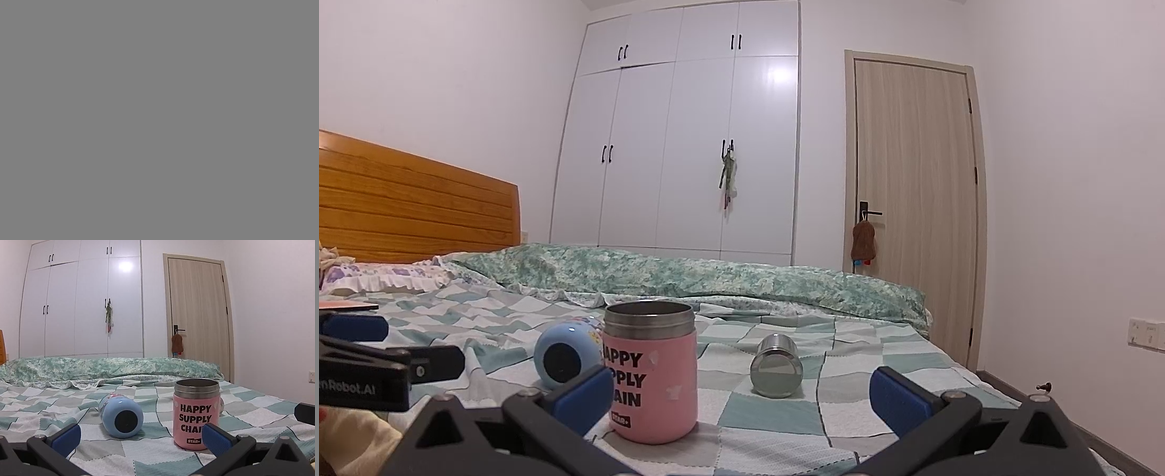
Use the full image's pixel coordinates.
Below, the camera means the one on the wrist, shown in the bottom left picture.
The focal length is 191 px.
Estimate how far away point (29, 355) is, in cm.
221.4
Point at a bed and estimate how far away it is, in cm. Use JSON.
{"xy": [14, 421], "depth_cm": 37.9}
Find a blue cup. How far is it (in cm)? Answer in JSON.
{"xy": [121, 417], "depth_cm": 34.7}
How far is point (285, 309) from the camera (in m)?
1.311
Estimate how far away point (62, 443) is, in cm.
10.8
